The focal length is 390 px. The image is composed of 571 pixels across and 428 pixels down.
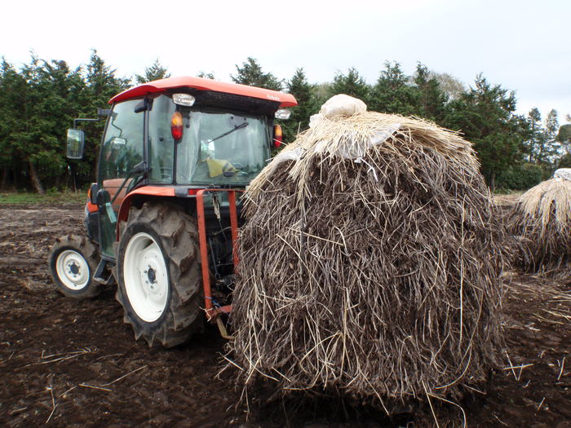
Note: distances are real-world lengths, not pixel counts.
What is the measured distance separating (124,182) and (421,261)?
121 inches

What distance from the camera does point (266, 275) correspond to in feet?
7.87

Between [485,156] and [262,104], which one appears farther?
[485,156]

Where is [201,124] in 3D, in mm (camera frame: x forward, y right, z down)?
(3520, -764, -820)

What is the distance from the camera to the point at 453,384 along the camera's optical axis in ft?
7.11

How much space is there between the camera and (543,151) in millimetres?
43219

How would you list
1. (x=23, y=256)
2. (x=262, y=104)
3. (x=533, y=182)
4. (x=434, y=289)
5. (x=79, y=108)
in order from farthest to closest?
(x=533, y=182), (x=79, y=108), (x=23, y=256), (x=262, y=104), (x=434, y=289)

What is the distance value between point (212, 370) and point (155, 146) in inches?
79.8

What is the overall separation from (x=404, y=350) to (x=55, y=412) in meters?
2.24

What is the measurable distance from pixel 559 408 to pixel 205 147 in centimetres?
330

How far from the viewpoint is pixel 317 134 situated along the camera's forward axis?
2625mm

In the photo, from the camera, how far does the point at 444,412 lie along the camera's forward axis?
2229 mm

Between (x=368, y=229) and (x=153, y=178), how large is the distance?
7.34ft

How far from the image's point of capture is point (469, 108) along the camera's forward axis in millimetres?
24422

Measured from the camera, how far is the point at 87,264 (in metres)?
4.70

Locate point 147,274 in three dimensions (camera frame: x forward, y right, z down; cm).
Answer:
(354, -127, 55)

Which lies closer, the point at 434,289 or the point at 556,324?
the point at 434,289

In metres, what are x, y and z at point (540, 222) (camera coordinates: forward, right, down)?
(6.33, 4.19, 0.13)

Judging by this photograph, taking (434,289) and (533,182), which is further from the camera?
(533,182)

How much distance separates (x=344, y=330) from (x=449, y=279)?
70cm

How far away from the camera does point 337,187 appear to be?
7.64ft

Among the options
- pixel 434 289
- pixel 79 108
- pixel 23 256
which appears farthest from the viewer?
pixel 79 108

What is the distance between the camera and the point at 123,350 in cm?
338
